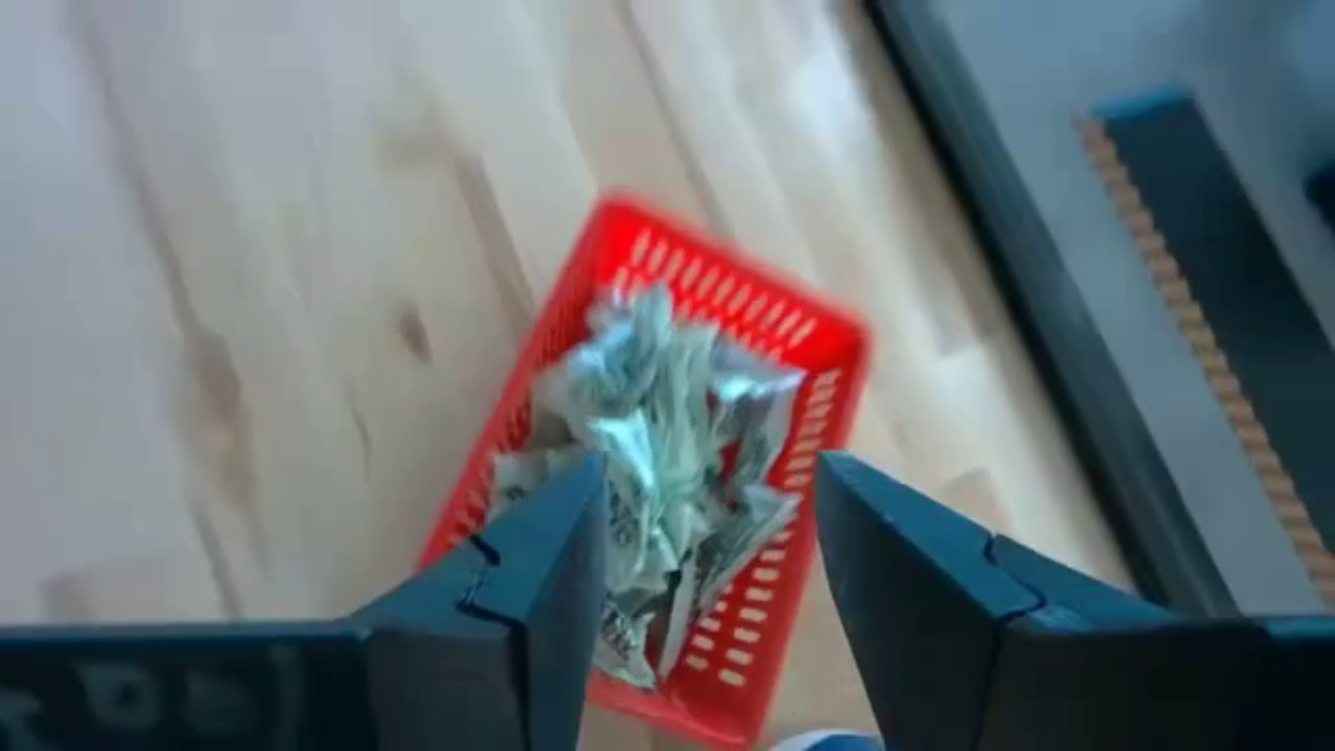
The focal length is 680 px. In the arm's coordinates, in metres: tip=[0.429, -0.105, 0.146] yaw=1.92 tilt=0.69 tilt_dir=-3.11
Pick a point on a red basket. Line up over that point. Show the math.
Red basket: pixel (637, 249)
Going straight down, the gripper lands at: (583, 536)
Error right in the image ≈ 0.010 m
Error up in the image ≈ 0.101 m
Image right, in the arm's axes = (cos(yaw), sin(yaw)) = (cos(1.92), sin(1.92)) = (-0.342, 0.940)
Image up, in the arm's axes = (-sin(yaw), cos(yaw)) = (-0.940, -0.342)
Move = error right · image right + error up · image up = 0.010 · (-0.342, 0.940) + 0.101 · (-0.940, -0.342) = (-0.098, -0.025) m
Target = tip + move = (0.429, -0.105) + (-0.098, -0.025) = (0.331, -0.130) m
Length of the move = √((-0.098)² + (-0.025)²) = 0.101 m
Lined up before moving (within 0.02 m)? 0.101 ≥ 0.02, so no
